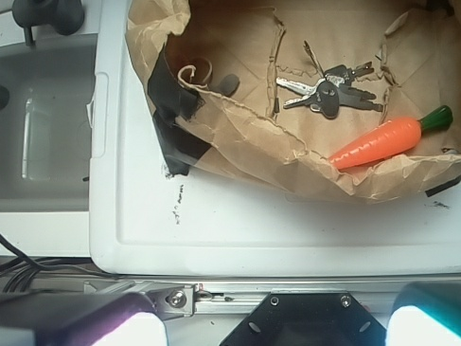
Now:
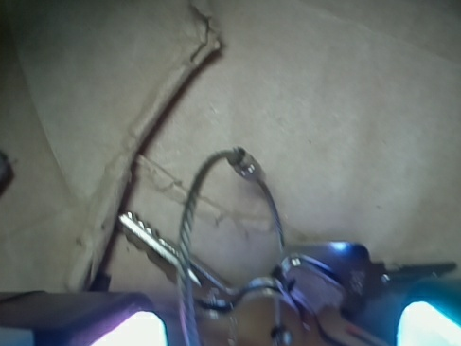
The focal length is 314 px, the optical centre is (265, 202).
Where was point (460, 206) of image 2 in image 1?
[367, 47]
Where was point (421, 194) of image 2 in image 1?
[354, 48]
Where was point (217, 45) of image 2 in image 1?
[284, 29]
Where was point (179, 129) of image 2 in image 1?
[282, 54]
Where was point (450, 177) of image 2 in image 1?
[360, 41]
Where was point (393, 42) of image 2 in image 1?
[330, 12]
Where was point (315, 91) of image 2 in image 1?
[314, 32]
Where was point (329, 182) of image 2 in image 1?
[327, 54]
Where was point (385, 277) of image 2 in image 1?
[353, 72]
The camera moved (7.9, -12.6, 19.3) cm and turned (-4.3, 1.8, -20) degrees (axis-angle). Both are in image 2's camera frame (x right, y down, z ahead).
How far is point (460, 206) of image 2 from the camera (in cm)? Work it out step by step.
In image 1: (367, 47)
Lens distortion: too large to triangulate
Estimated depth ≈ 8.4 cm
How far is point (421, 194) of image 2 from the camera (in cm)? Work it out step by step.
In image 1: (354, 48)
Lens distortion: small
With the camera's turn undone = (354, 48) rotated by (4.3, -1.8, 20) degrees = (399, 60)
Shift in y = 60 − 194 = -134 px
Pixels from centre = 60 − 202 = -142 px
Depth = (focal length × move down − pixels from centre × move ahead) / shift = (314 × (-12.6) − (-142) × 19.3) / (-134) = (-3956.4 − (-2740.6)) / (-134) = -1215.8 / (-134) = 9.1 cm
